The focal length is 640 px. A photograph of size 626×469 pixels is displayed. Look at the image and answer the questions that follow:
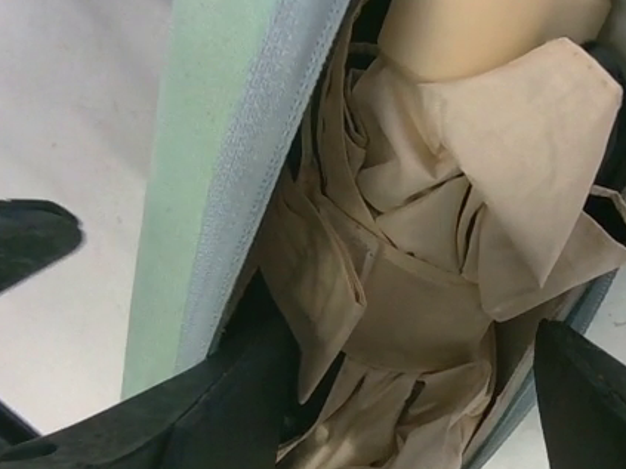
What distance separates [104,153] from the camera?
249mm

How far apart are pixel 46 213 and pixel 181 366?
0.115 feet

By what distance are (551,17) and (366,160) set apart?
0.143ft

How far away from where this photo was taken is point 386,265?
0.415 feet

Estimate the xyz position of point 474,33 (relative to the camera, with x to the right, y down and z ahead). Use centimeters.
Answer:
(2.8, -3.5, 11.1)

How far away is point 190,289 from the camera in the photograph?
4.43 inches

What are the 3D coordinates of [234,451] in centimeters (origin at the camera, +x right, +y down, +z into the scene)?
(-1.2, 3.5, 10.5)

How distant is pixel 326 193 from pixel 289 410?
0.159ft

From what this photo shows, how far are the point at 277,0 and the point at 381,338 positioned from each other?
0.236ft

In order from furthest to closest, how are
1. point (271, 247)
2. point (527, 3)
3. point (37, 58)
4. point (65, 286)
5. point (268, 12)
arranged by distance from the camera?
point (65, 286) > point (37, 58) > point (271, 247) > point (527, 3) > point (268, 12)

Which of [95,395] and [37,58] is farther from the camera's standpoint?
[95,395]

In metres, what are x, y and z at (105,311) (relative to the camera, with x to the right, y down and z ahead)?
(-0.086, 0.033, 0.291)

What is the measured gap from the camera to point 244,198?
10.1cm

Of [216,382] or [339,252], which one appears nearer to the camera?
[216,382]

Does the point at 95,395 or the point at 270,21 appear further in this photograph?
the point at 95,395

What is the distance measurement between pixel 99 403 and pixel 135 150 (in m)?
0.146

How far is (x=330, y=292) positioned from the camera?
0.127 m

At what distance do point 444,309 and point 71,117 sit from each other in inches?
6.91

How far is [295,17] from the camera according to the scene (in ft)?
0.289

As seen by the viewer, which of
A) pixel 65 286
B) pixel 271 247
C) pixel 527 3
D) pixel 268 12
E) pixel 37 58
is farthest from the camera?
pixel 65 286

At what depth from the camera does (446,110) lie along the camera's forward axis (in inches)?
4.43

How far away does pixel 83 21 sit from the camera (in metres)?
0.227

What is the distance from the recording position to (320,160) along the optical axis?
0.415 feet
